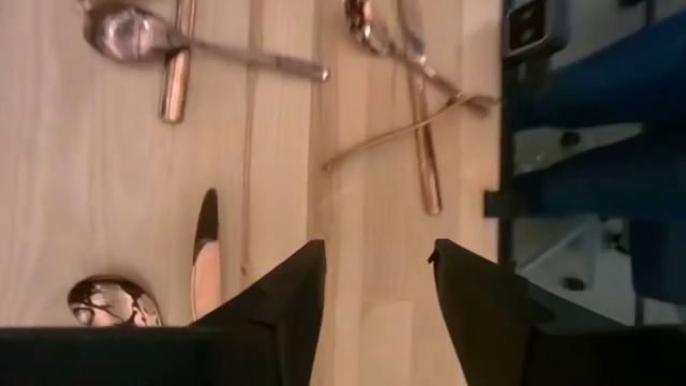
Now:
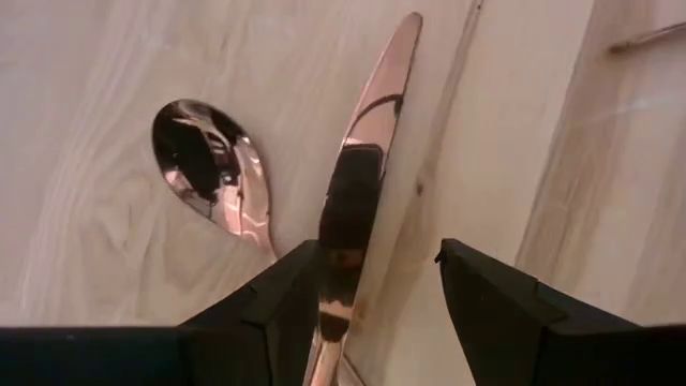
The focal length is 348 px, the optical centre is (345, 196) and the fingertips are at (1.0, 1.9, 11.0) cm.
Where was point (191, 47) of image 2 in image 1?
[68, 234]
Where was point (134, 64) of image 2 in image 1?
[26, 258]
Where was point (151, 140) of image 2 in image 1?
[67, 307]
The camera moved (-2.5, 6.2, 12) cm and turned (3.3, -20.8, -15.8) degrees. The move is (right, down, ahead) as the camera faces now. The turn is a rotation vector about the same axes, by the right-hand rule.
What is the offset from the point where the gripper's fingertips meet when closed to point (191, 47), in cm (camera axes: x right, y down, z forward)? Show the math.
In image 1: (68, 234)
Lens distortion: small
Corrected for the turn = (68, 234) rotated by (-3.3, 20.8, 15.8) degrees = (230, 198)
Shift in y = 198 - 47 = 151 px
Pixels from centre = 198 - 196 = 2 px
Depth = (focal length × move down - pixels from centre × move ahead) / shift = (348 × 6.2 - 2 × 12) / 151 = (2157.6 - 24) / 151 = 2133.6 / 151 = 14.1 cm
Right of the camera = (x - centre x) × depth / focal length = (191 - 345) × 14.1 / 348 = -6.2 cm
Down from the camera = (y - centre y) × depth / focal length = (47 - 196) × 14.1 / 348 = -6.0 cm
From the fingertips = (right, down, depth) - fingertips = (-6.2, -6.0, 14.1) - (1.0, 1.9, 11.0) = (-7.2, -7.9, 3.1) cm
Between the fingers? no
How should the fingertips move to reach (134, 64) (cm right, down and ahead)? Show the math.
In image 1: (26, 258)
Lens distortion: small
Corrected for the turn = (26, 258) rotated by (-3.3, 20.8, 15.8) degrees = (199, 207)
Shift in y = 207 - 64 = 143 px
Pixels from centre = 207 - 196 = 11 px
Depth = (focal length × move down - pixels from centre × move ahead) / shift = (348 × 6.2 - 11 × 12) / 143 = (2157.6 - 132) / 143 = 2025.6 / 143 = 14.2 cm
Right of the camera = (x - centre x) × depth / focal length = (134 - 345) × 14.2 / 348 = -8.6 cm
Down from the camera = (y - centre y) × depth / focal length = (64 - 196) × 14.2 / 348 = -5.4 cm
From the fingertips = (right, down, depth) - fingertips = (-8.6, -5.4, 14.2) - (1.0, 1.9, 11.0) = (-9.6, -7.3, 3.2) cm
Between the fingers? no
